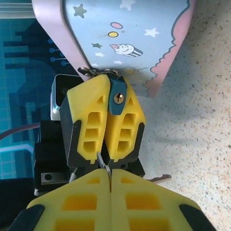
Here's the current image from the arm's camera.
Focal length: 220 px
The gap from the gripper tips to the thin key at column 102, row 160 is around 8.2 centimeters.
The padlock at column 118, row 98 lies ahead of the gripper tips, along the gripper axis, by 7.2 centimeters.
